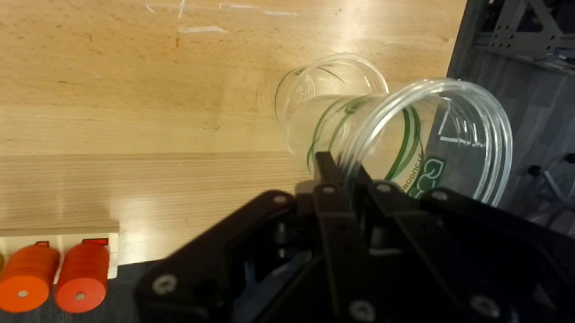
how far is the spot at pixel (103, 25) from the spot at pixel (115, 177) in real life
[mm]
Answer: 133 millimetres
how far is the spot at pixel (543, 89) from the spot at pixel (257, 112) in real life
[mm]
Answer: 2024 millimetres
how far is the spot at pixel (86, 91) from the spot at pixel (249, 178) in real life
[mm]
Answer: 170 millimetres
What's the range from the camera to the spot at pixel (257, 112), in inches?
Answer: 13.3 inches
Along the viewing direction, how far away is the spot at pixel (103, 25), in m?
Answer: 0.268 metres
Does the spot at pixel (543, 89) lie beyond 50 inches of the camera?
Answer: yes
